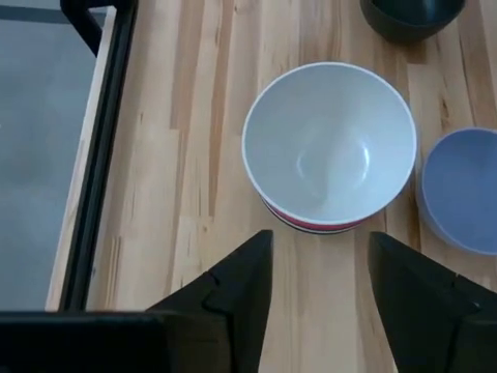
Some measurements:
> Is the white plastic bowl located at [329, 139] too wide to be grasped by fingers that can open only to 10 inches?
no
> To head to the white plastic bowl located at [329, 139], should the black bowl located at [403, 26] move down or up in the image?
down
> Which 3D move takes the black bowl located at [403, 26] to the blue bowl located at [481, 188], stated as camera left/right, up/down and forward/back distances?
right 3.9 inches, down 8.4 inches, back 0.2 inches
> Horizontally speaking, does the white plastic bowl located at [329, 139] need to move left or right to be in the middle of the image?
left
